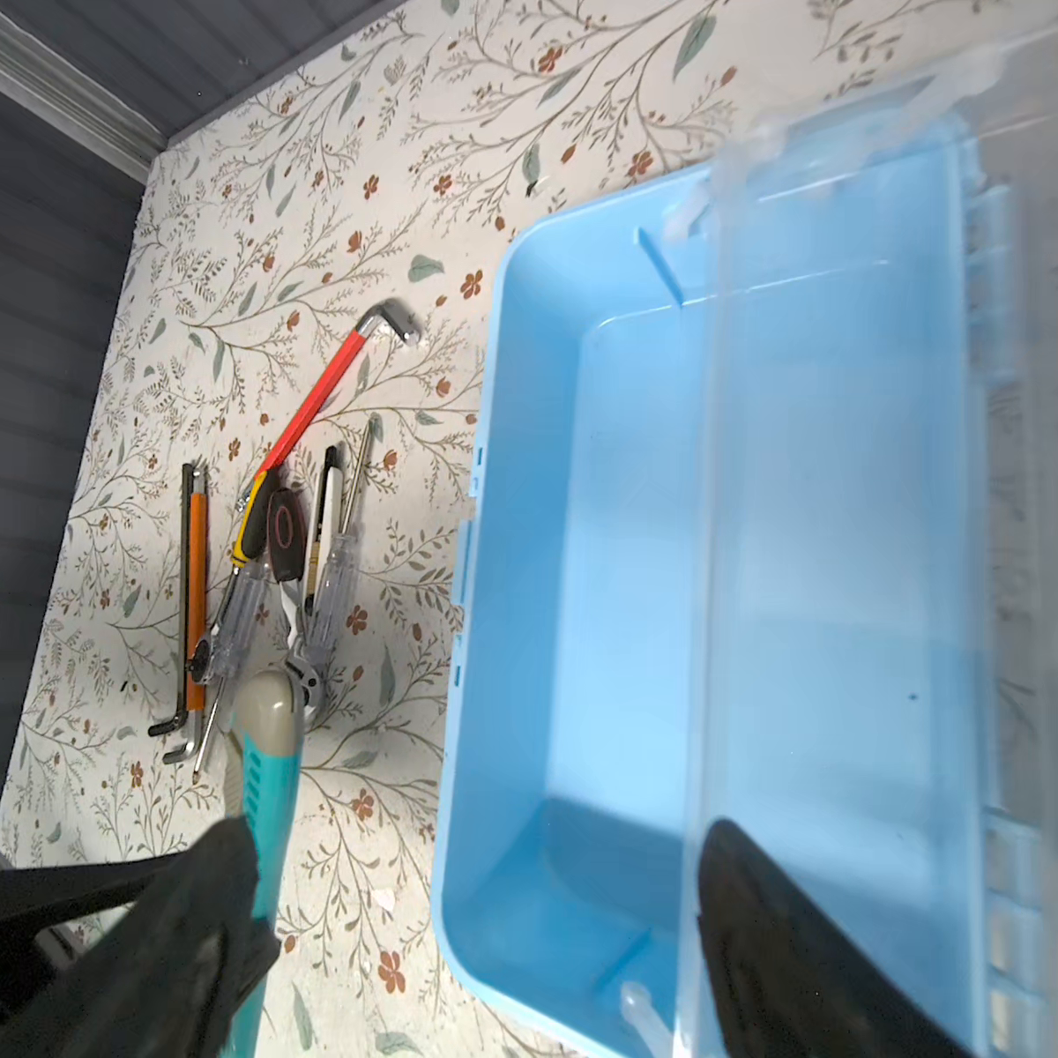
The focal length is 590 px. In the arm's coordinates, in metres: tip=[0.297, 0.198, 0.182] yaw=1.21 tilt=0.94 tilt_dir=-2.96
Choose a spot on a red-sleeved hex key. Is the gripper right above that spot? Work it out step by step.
Red-sleeved hex key: at (315, 404)
Spot straight below the gripper: (724, 770)
Gap right in the picture ~ -0.244 m
Gap up in the picture ~ 0.214 m
Picture right, in the arm's axes = (cos(yaw), sin(yaw)) = (cos(1.21), sin(1.21)) = (0.353, 0.936)
Picture up, in the arm's axes = (-sin(yaw), cos(yaw)) = (-0.936, 0.353)
Move = gap right * picture right + gap up * picture up = -0.244 * (0.353, 0.936) + 0.214 * (-0.936, 0.353) = (-0.286, -0.153) m
Goal = tip + move = (0.297, 0.198) + (-0.286, -0.153) = (0.011, 0.045) m
Distance to move = sqrt((-0.286)**2 + (-0.153)**2) = 0.324 m
Lined up (within 0.02 m)? 0.324 >= 0.02, so no
